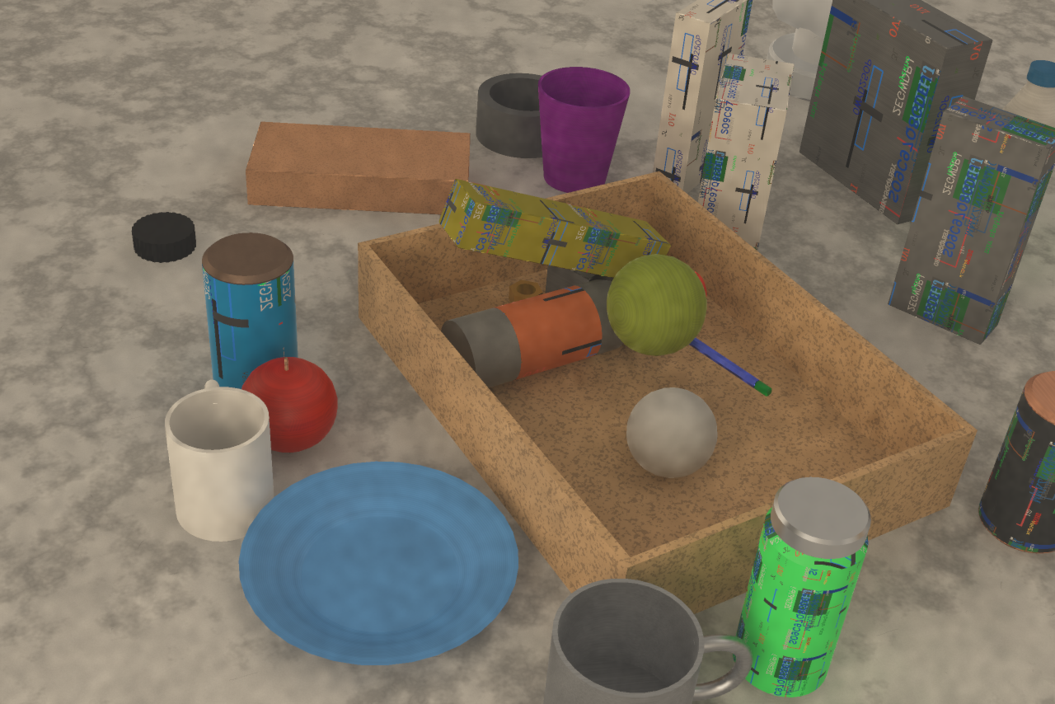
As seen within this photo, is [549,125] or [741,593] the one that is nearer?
[741,593]

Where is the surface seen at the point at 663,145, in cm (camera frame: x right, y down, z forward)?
(13.5, -20.4, 129.2)

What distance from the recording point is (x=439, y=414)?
1.01 meters

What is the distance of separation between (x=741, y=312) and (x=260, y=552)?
1.570 ft

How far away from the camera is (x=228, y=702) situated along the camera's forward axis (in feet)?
2.60

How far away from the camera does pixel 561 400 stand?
104.0cm

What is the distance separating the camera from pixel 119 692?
31.23 inches

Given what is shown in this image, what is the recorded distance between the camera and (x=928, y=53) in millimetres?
1207

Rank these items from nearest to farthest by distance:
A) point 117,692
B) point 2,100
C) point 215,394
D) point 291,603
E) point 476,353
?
point 117,692 < point 291,603 < point 215,394 < point 476,353 < point 2,100

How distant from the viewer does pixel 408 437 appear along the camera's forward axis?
99.6 cm

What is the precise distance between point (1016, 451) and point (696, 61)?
1.639ft

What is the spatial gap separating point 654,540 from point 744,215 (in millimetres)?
389

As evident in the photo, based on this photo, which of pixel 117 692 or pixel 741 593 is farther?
pixel 741 593

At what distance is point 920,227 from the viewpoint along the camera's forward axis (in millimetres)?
1130

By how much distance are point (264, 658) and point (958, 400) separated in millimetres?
601

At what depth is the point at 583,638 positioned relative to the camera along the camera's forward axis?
81.3 cm

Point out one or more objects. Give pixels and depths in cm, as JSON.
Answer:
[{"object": "box", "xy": [696, 84], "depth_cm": 123.7}]

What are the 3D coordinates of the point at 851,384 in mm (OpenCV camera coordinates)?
(255, 26, 1029)
